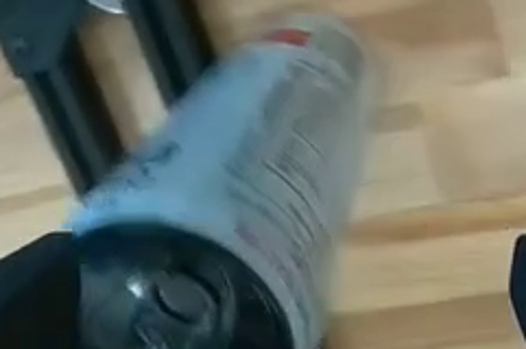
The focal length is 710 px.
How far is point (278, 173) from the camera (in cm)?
15.0
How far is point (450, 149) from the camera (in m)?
0.27
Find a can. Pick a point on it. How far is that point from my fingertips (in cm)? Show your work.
Where the fingertips would meet: at (300, 264), depth ≈ 11.0 cm
Can: at (208, 227), depth ≈ 12.4 cm
Forward = object depth - fingertip depth = 12.4 - 11.0 = 1.4 cm
Right of the fingertips ≈ -1.5 cm
Down from the fingertips ≈ -0.4 cm
Total distance = √(forward² + right² + down²) = √(1.4² + (-1.5)² + (-0.4)²) = 2.1 cm
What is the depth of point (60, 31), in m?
0.27
